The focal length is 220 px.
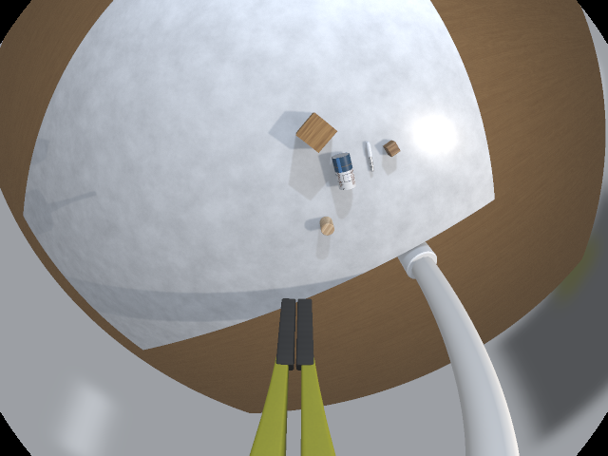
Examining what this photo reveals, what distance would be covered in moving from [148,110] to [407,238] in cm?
62.9

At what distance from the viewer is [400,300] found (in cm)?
188.3

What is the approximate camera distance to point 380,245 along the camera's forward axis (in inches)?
19.15

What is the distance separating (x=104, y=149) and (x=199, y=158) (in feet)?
0.890

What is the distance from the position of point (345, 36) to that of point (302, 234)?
39.9 centimetres

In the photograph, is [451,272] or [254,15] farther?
[451,272]

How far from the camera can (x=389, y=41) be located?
27.3 centimetres

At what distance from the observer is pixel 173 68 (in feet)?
0.937

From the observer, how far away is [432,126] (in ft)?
1.153

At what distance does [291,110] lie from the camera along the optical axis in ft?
1.129

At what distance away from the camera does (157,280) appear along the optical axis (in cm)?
54.0

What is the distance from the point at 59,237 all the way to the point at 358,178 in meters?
1.037

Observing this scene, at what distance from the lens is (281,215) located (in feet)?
1.457

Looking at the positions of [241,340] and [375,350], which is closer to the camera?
[241,340]

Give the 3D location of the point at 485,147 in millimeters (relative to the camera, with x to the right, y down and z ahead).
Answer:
(418, -184, 363)

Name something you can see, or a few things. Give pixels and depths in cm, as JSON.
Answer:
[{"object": "plug", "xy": [370, 155], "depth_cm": 37.6}, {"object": "battery", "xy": [344, 171], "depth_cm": 36.8}, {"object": "block", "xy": [315, 132], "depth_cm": 32.2}, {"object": "cylinder", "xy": [327, 225], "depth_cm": 42.0}, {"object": "cube", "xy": [391, 148], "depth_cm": 35.7}]

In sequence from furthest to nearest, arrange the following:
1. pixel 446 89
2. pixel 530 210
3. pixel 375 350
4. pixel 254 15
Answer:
pixel 375 350, pixel 530 210, pixel 446 89, pixel 254 15

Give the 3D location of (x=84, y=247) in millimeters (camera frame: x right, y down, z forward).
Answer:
(-747, 66, 483)
